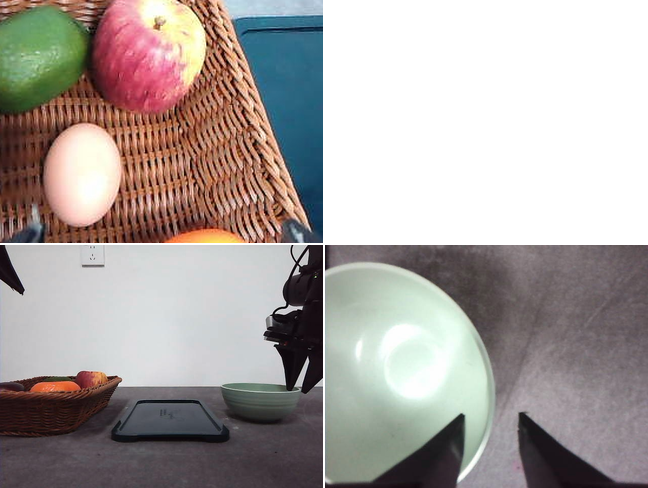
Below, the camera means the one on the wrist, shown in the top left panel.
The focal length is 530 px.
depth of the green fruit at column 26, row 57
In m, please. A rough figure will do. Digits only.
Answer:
0.30
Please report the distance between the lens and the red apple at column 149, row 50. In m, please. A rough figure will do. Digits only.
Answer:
0.31
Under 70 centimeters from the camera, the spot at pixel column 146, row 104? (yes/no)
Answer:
yes
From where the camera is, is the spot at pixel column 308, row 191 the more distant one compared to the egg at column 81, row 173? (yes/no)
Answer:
yes
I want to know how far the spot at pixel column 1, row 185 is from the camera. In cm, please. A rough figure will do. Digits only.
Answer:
32
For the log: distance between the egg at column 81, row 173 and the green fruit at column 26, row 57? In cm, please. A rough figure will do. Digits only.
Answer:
7
